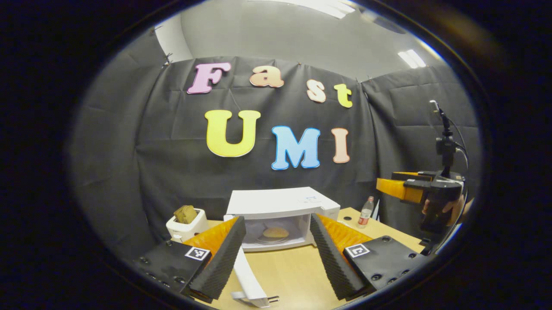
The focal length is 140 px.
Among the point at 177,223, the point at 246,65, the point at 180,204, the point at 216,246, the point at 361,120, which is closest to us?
the point at 216,246

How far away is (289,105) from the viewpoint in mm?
898

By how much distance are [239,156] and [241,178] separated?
0.475 feet

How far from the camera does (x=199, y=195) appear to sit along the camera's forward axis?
2.335ft

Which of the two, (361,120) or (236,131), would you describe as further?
(361,120)

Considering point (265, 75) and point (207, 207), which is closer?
point (207, 207)

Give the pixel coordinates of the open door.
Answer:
(249, 275)

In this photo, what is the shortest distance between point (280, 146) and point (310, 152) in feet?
0.725

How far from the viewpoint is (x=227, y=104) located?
2.563 ft

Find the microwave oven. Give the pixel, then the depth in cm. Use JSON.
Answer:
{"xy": [280, 215], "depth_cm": 44.5}

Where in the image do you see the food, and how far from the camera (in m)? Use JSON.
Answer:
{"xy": [276, 232], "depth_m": 0.542}

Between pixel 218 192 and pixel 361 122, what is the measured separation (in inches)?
52.62

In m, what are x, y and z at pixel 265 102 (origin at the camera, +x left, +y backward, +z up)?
(0.067, -0.855, 0.423)

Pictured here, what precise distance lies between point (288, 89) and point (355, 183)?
3.334ft

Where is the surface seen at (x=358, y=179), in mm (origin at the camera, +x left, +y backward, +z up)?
(-702, -1005, -209)

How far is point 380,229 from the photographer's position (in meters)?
0.528

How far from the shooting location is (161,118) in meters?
0.626

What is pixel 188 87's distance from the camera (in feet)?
2.271

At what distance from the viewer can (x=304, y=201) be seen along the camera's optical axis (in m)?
0.526

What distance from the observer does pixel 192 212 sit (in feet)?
1.637
